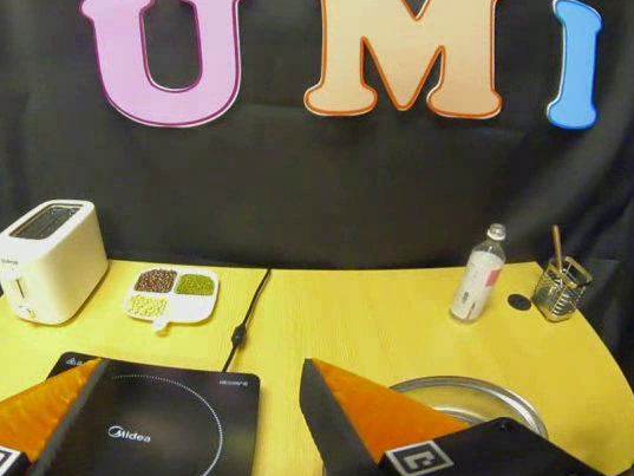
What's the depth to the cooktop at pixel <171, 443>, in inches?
12.6
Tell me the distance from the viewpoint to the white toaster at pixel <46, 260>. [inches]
17.1
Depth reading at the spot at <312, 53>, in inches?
20.5
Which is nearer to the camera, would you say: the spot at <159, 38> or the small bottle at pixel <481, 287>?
spot at <159, 38>
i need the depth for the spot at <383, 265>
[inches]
29.5
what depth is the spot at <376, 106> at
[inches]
22.9
